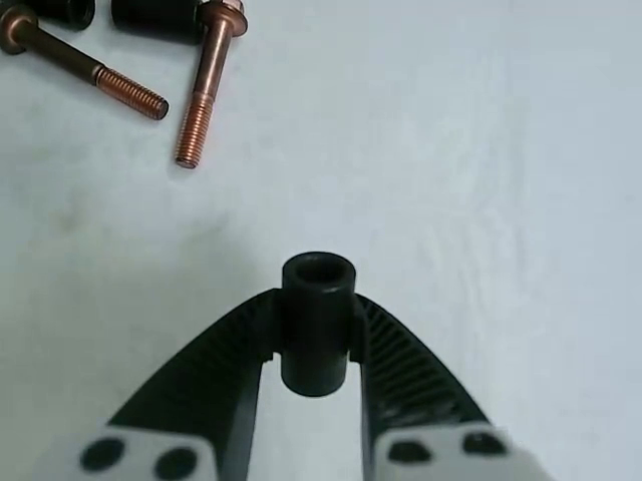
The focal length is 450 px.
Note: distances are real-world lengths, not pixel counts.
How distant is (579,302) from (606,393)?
3.6 centimetres

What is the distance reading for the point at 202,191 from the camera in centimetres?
18.2

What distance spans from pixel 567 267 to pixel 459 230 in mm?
47

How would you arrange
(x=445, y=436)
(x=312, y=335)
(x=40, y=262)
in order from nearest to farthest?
(x=445, y=436) < (x=312, y=335) < (x=40, y=262)

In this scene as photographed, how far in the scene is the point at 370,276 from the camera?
0.591 feet

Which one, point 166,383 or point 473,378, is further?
point 473,378

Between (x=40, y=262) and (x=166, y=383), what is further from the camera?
(x=40, y=262)

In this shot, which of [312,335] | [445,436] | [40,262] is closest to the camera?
[445,436]

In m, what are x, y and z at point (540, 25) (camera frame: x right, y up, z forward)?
(0.102, 0.104, 0.219)

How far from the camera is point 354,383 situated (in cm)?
16.9

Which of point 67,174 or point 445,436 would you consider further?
point 67,174

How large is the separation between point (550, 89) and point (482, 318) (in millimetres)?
113

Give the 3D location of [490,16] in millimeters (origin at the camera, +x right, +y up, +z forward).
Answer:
(77, 108, 219)

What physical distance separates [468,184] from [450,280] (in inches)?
1.68

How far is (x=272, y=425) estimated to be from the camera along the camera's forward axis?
6.41 inches

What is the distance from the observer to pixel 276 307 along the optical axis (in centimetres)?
12.7

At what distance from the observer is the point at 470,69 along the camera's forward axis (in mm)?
209

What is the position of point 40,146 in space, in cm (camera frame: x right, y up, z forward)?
(-11.5, 3.7, 18.0)

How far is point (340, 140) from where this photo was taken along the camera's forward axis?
0.193 m

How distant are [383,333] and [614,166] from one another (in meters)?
0.155

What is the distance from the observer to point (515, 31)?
21.7 cm

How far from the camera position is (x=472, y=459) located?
0.074 m

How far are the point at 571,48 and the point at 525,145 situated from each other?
6.0 centimetres
